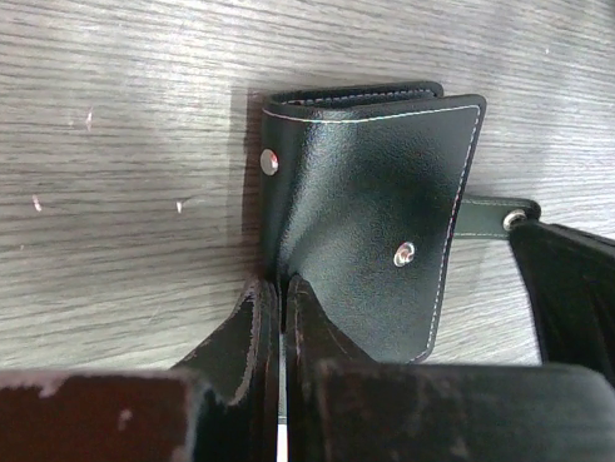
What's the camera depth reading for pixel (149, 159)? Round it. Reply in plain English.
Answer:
Approximately 5in.
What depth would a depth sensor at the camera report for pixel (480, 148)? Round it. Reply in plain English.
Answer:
I'd say 8in.
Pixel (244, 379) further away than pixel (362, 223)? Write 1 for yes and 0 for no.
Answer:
0
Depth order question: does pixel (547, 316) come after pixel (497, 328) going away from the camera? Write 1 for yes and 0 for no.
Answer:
0
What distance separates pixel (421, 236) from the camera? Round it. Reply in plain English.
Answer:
That's 7in.
